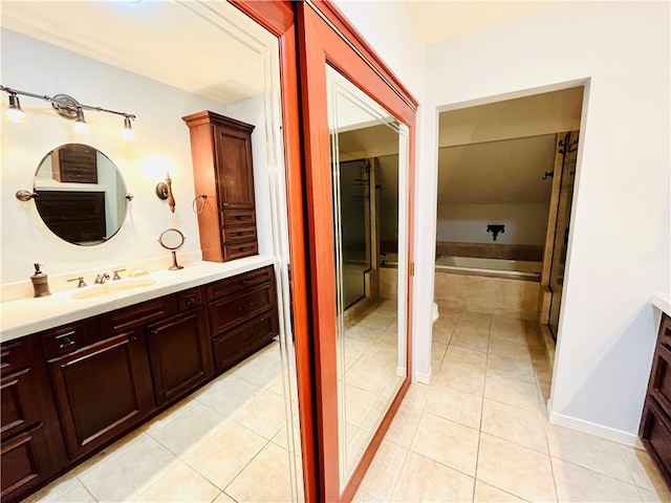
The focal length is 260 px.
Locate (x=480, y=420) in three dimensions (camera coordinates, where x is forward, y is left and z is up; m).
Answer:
(1.71, -0.95, -1.11)

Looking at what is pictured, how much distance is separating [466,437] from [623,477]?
727 millimetres

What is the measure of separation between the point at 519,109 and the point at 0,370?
3581mm

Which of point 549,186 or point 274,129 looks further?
point 549,186

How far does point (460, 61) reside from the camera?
1653mm

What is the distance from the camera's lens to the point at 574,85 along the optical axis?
4.83 feet

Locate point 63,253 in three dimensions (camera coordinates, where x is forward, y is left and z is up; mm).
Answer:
(1273, 1323, -8)

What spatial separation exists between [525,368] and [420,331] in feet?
3.36

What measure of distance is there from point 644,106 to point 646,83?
4.2 inches

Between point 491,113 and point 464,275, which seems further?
point 464,275

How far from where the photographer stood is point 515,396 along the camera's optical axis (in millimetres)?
1912

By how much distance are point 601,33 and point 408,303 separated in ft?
5.89

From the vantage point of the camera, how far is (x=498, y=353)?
2436mm

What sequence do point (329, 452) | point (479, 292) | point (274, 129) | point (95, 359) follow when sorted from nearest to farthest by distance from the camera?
point (274, 129)
point (329, 452)
point (95, 359)
point (479, 292)

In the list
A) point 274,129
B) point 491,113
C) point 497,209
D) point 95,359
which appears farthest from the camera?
point 497,209

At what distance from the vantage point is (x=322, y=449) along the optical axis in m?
1.03

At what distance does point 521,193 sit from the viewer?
364 cm

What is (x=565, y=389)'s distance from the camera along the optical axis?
1634mm

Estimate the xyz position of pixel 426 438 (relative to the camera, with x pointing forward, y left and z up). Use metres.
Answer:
(1.60, -0.55, -1.14)

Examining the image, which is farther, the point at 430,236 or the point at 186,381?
the point at 430,236

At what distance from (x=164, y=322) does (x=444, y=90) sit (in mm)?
2261

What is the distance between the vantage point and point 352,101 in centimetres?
114

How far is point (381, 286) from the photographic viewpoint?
2.37m
